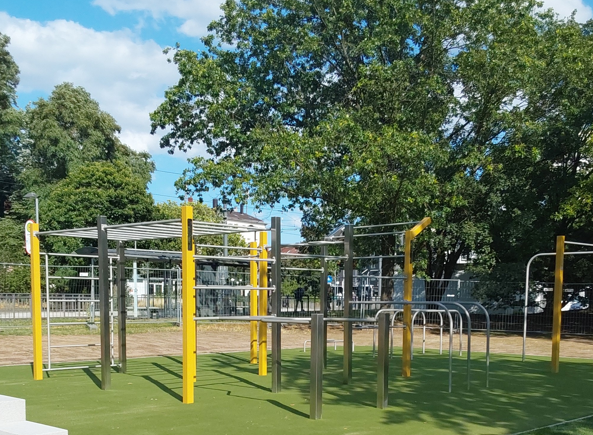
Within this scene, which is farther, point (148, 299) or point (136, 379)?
point (148, 299)

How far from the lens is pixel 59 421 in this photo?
6.21 metres

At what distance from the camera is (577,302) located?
2125 cm

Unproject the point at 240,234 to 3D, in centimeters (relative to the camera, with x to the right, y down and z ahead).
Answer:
(-324, 101, 3752)

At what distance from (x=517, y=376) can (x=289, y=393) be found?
4075 millimetres

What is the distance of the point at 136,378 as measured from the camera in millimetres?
9209

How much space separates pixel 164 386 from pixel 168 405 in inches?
56.5

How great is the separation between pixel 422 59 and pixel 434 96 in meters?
1.37

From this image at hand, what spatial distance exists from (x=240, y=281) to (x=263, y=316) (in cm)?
1349

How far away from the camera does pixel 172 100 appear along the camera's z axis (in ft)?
71.5

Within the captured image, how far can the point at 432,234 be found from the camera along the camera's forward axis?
1984 cm

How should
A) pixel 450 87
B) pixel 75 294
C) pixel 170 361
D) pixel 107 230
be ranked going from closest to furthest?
pixel 107 230, pixel 170 361, pixel 75 294, pixel 450 87

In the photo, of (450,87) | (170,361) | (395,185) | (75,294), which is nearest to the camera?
(170,361)

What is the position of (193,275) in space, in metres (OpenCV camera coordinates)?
(-1.12, 0.63, 7.01)

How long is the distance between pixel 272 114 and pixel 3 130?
1036 inches

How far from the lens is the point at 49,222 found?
31145 millimetres

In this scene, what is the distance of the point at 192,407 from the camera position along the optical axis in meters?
7.05

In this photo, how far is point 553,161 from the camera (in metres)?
22.2

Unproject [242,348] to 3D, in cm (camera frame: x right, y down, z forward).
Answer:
(-119, 287, 1418)

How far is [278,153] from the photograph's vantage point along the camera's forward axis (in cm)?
1861

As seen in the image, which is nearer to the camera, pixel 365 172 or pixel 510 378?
pixel 510 378

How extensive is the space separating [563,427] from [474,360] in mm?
6403

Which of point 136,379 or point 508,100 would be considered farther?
point 508,100
